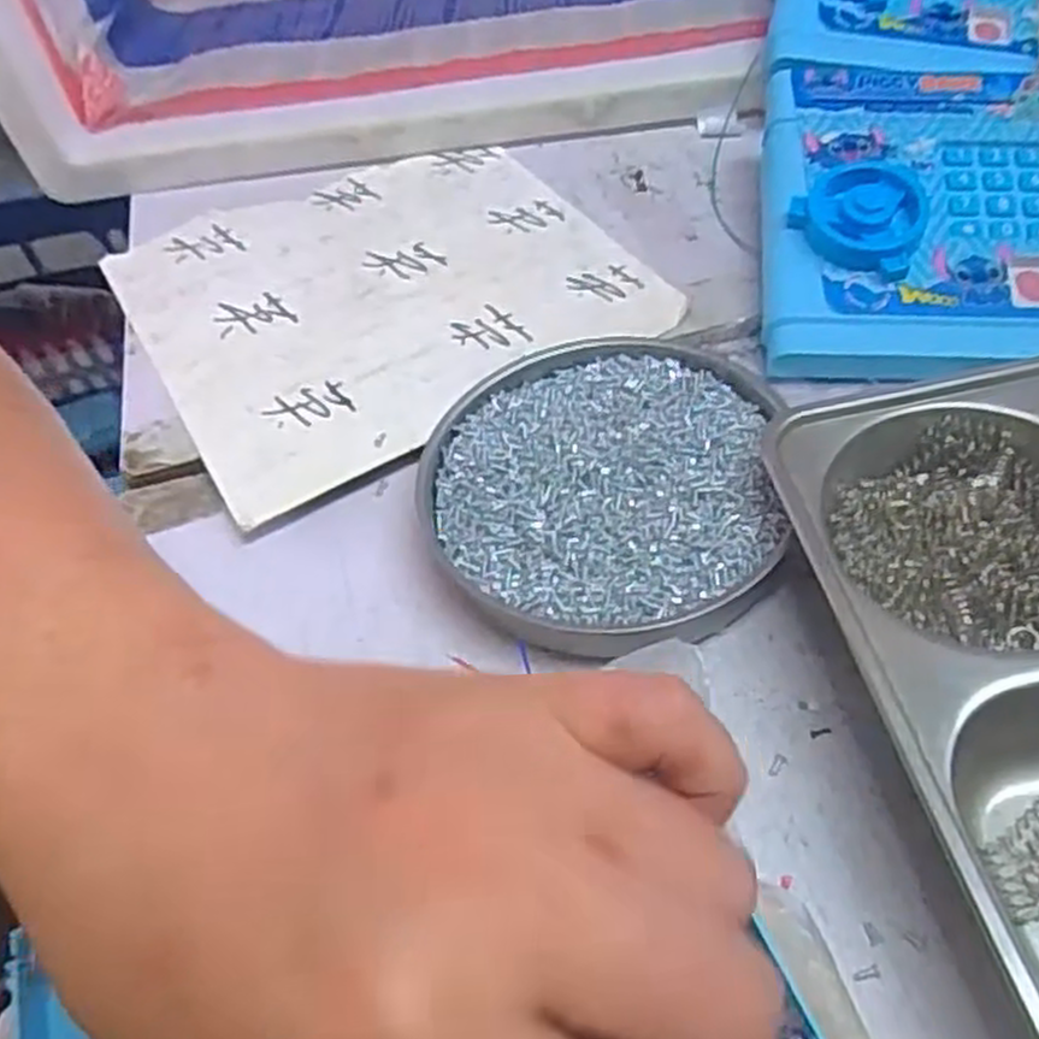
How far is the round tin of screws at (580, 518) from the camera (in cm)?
34.7
